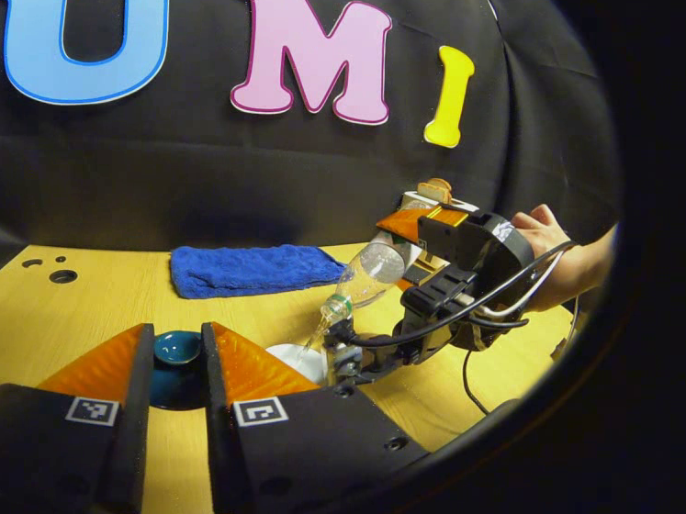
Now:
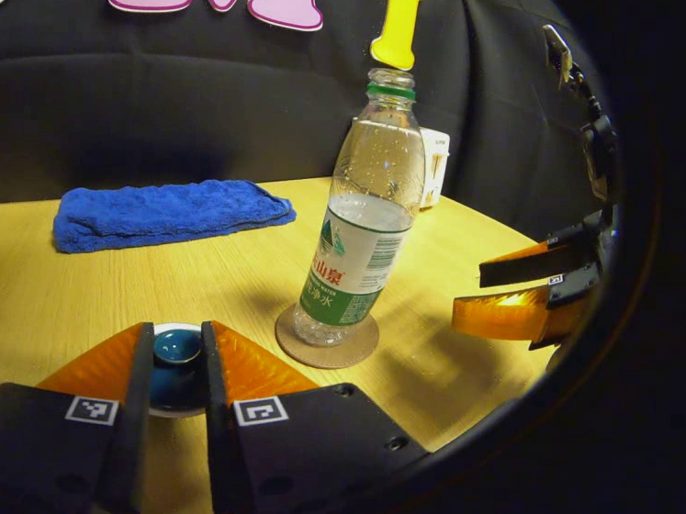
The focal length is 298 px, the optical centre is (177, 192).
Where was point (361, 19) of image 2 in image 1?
[418, 102]
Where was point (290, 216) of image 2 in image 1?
[349, 277]
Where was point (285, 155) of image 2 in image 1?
[344, 225]
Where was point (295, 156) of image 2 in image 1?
[353, 226]
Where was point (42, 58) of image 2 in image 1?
[173, 142]
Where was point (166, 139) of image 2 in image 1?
[261, 212]
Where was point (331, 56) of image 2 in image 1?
[392, 140]
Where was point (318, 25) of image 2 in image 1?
[384, 118]
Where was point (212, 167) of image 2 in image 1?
[286, 232]
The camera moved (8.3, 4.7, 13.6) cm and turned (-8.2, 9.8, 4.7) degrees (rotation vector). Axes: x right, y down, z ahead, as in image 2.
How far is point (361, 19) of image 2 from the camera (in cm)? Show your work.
Same point in image 1: (418, 102)
Lens distortion: too large to triangulate
Depth by eye ≈ 39.5 cm
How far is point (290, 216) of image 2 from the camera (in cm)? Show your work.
Same point in image 1: (349, 277)
Lens distortion: too large to triangulate
Depth by eye ≈ 42.6 cm
